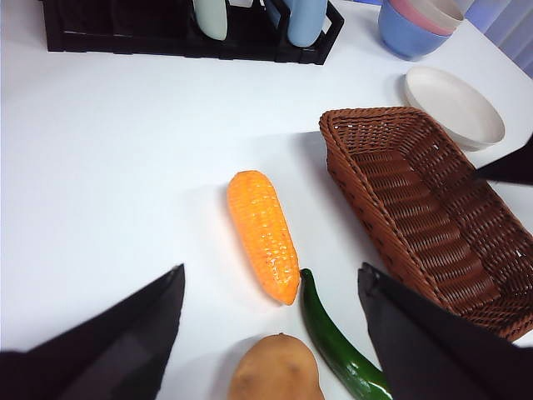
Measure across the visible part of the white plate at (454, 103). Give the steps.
Actual size: about 19.6 cm
Edge pixels: (410, 69), (496, 142)
Size in pixels = sqrt((496 - 410)^2 + (142 - 69)^2) = 113 px
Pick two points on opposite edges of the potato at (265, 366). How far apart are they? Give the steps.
Actual size: about 5.7 cm
Edge pixels: (236, 366), (317, 366)
Size in pixels = 317 - 236 = 81 px
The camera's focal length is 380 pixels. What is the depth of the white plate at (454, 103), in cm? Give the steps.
Depth = focal length * actual size / size in pixels = 380 * 19.6 / 113 = 65.9 cm
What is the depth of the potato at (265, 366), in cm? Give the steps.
Depth = focal length * actual size / size in pixels = 380 * 5.7 / 81 = 26.7 cm
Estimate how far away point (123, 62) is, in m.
0.48
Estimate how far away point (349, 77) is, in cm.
64.4
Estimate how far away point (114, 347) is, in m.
0.08
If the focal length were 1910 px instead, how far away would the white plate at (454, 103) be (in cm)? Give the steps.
Depth = focal length * actual size / size in pixels = 1910 * 19.6 / 113 = 331.3 cm
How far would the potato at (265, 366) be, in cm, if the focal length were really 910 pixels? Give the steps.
Depth = focal length * actual size / size in pixels = 910 * 5.7 / 81 = 64.0 cm
